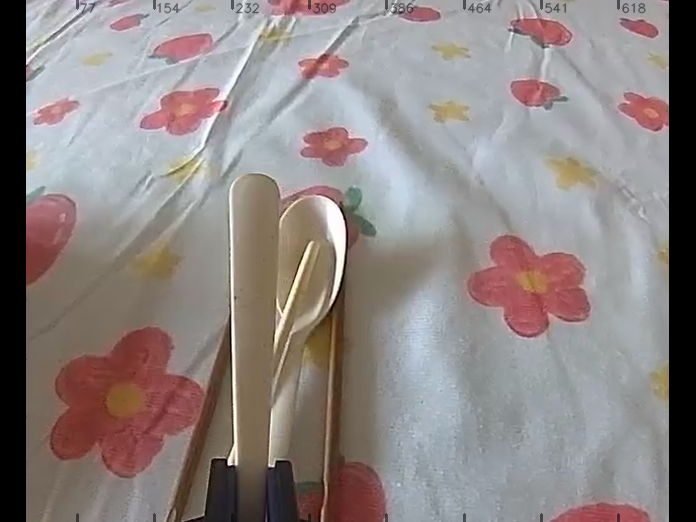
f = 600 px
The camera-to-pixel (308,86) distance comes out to 382 millimetres.
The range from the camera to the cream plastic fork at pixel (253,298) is 125 millimetres.
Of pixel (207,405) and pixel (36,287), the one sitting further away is pixel (36,287).
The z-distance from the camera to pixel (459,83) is 375 millimetres.
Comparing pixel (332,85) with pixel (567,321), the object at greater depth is pixel (332,85).
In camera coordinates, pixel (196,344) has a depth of 246 millimetres.
